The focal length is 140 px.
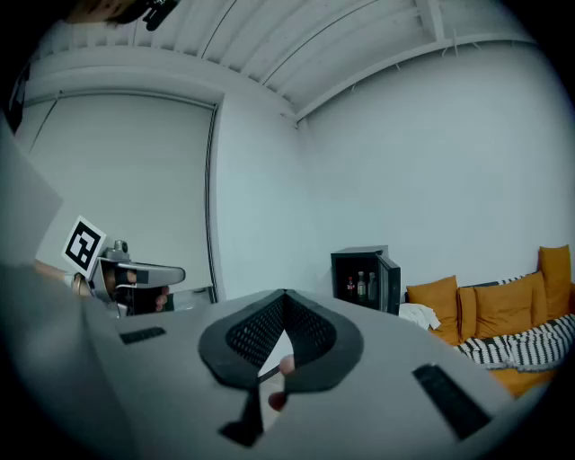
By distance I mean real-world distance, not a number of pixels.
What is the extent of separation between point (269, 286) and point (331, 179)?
1216 millimetres

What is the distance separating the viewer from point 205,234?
0.960m

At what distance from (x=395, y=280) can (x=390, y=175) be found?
0.963m

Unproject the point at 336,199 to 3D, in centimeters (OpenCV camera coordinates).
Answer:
(51.2, -26.7, 135.2)

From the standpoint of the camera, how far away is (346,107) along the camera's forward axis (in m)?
1.154

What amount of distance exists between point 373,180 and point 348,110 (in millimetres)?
855

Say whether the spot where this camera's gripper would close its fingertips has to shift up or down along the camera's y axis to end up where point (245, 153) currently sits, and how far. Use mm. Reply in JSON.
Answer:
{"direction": "up", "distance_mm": 666}

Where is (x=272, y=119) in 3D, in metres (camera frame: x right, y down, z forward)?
(-0.169, -1.235, 1.332)

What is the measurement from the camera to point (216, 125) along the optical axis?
975 mm

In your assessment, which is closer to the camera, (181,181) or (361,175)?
(181,181)

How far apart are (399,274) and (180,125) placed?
181.1 centimetres

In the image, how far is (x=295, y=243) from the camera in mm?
1281

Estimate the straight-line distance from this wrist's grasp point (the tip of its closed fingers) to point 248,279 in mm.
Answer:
915

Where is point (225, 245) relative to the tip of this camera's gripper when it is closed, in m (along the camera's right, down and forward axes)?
(-0.397, 0.080, 0.737)

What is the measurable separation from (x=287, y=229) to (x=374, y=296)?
0.919 meters

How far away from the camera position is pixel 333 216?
54.32 inches

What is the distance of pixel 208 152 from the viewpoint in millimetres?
1016

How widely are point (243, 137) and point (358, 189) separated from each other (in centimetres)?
115.5

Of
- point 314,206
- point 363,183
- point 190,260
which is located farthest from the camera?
point 314,206

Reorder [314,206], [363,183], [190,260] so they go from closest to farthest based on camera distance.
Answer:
[190,260]
[363,183]
[314,206]

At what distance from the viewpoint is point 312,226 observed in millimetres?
1491

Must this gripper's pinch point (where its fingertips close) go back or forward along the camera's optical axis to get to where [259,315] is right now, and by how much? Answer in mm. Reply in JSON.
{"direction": "back", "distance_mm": 33}

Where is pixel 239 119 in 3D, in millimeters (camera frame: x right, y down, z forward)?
(-443, -988, 1030)

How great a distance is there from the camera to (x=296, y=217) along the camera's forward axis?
134.3 centimetres

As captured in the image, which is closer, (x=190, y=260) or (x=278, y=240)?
(x=190, y=260)

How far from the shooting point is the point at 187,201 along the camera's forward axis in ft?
2.949

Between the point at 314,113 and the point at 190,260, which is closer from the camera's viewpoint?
the point at 190,260
